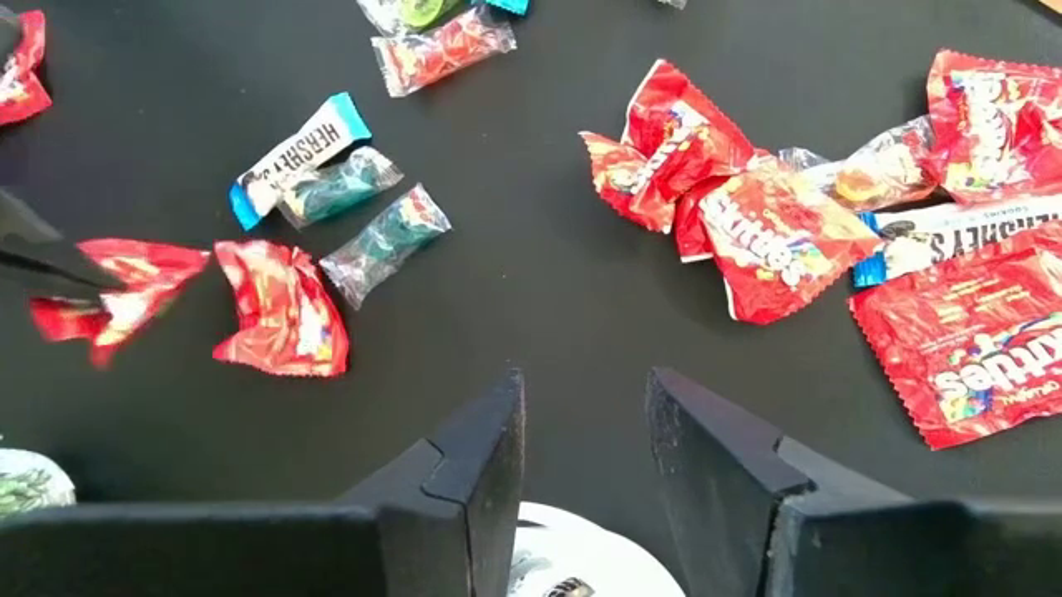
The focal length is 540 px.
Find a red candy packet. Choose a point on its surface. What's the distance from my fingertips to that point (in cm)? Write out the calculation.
Where the fingertips would meet: pixel (593, 389), depth ≈ 10.9 cm
Red candy packet: pixel (289, 340), depth ≈ 29.6 cm
Forward = object depth − fingertip depth = 29.6 − 10.9 = 18.7 cm
Right of the fingertips ≈ -15.0 cm
Down from the fingertips ≈ 0.5 cm
Distance = √(forward² + right² + down²) = √(18.7² + (-15.0)² + 0.5²) = 24.0 cm
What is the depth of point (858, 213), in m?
0.24
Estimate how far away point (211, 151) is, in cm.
33.8
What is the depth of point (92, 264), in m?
0.25
